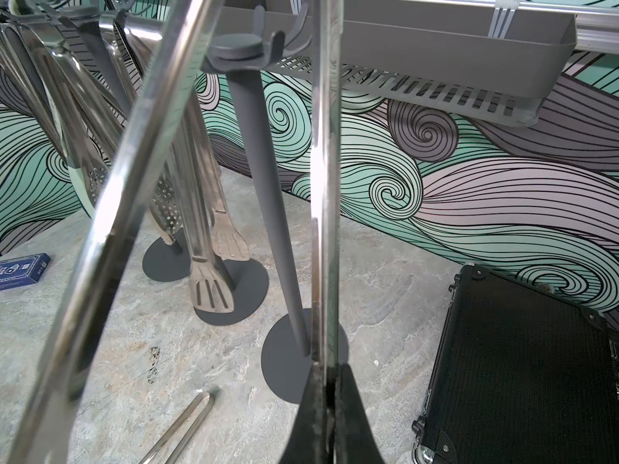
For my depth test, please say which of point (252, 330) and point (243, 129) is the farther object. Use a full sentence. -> Of point (252, 330) and point (243, 129), the one sitting further away is point (252, 330).
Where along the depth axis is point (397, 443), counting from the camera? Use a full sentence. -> The z-distance from the camera to point (397, 443) is 34.6 cm.
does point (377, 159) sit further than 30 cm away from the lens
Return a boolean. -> true
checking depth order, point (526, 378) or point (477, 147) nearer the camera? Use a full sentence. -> Comparing point (526, 378) with point (477, 147), the nearer to the camera is point (526, 378).
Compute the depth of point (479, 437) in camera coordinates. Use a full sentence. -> From the look of it, point (479, 437) is 29.8 cm from the camera.
